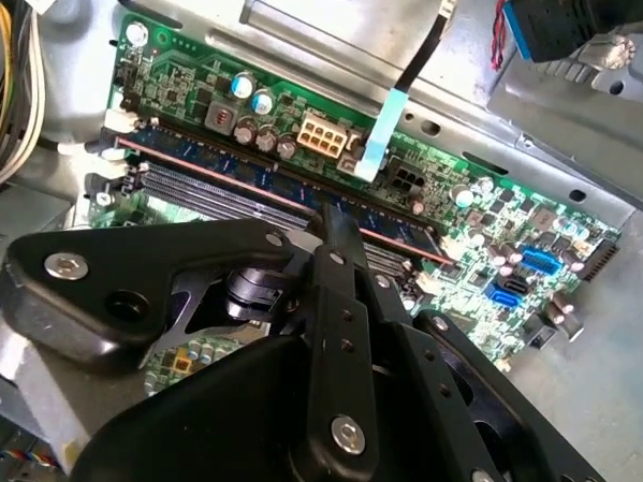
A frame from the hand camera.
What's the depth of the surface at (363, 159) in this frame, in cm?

Maybe 16.7 centimetres.

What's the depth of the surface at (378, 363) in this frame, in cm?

Maybe 9.7 centimetres.

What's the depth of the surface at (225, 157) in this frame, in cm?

Maybe 16.5 centimetres.

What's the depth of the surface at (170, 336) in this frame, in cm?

Maybe 9.1 centimetres.

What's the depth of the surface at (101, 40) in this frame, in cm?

Maybe 17.0 centimetres.

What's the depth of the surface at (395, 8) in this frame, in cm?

Maybe 17.3 centimetres.

